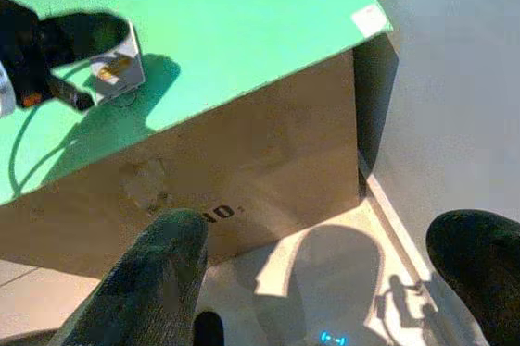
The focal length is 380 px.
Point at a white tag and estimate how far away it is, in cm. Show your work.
Location: (369, 18)
Edge pixels: (359, 27), (381, 11)
Size in the image = sqrt((381 - 359)**2 + (27 - 11)**2) = 27 px
Real size ~ 2.4 cm
Depth = focal length * real size / size in the image = 380 * 2.4 / 27 = 33.8 cm
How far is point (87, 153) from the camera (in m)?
0.333
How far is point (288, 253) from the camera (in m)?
0.763
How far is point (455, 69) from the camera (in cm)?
28.0
